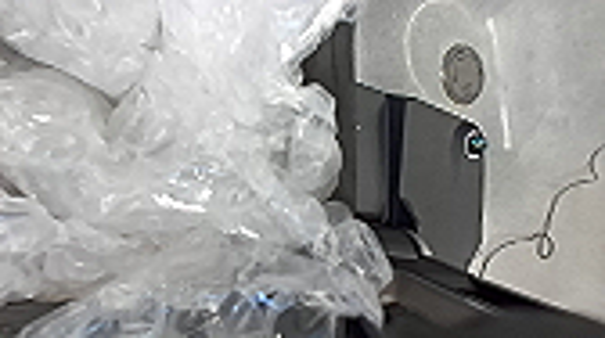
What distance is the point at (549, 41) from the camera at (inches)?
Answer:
About 45.7 inches
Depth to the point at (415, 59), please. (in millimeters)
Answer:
About 958 millimeters
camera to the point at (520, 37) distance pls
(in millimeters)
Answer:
About 1126 millimeters
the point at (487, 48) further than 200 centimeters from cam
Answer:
No
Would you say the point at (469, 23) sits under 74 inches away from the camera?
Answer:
Yes
